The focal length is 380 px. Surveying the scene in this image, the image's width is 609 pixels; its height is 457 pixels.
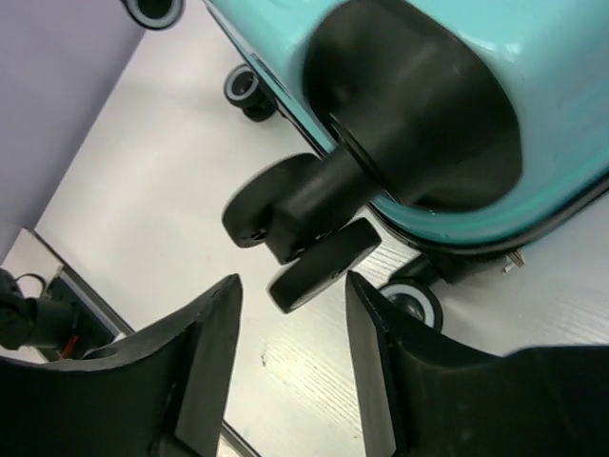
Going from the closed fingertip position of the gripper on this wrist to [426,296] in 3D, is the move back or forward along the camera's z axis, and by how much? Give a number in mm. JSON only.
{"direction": "forward", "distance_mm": 126}

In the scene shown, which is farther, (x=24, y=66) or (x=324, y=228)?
(x=24, y=66)

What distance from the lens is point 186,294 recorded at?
45.1cm

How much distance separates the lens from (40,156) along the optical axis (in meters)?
0.689

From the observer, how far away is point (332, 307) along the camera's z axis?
0.352m

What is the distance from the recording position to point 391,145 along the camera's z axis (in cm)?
12.2

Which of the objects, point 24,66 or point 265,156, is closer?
point 265,156

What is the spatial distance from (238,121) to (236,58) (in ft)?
0.377

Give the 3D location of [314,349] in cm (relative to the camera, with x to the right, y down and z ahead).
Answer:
(0.8, 11.0, 34.8)

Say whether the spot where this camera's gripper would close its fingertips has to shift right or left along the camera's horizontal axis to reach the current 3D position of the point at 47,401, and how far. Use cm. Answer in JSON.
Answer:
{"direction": "left", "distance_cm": 2.5}

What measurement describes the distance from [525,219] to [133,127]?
634mm

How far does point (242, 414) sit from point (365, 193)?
1.017ft

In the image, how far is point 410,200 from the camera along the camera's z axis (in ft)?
0.445

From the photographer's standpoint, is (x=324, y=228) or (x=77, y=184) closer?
(x=324, y=228)

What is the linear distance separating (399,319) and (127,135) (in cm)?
65.5

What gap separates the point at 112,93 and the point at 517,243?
0.759 metres

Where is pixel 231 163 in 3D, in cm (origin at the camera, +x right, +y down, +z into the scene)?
(-9.6, -8.7, 48.2)

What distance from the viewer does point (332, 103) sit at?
0.144 metres

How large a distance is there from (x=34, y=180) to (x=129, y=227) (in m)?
0.304

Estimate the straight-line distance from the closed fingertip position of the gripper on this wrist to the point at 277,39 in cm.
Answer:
9.9

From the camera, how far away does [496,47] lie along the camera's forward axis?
0.105 m

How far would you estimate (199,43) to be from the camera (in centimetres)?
61.1

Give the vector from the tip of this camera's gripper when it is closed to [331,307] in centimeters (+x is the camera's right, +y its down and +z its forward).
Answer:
(2.9, 5.2, 20.3)

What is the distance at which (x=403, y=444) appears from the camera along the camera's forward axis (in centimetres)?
6.9

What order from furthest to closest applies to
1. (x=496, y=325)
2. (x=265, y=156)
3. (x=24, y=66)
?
(x=24, y=66), (x=265, y=156), (x=496, y=325)

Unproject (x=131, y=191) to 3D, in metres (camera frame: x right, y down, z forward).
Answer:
(-0.268, -0.061, 0.575)

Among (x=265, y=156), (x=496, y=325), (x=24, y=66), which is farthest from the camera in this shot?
(x=24, y=66)
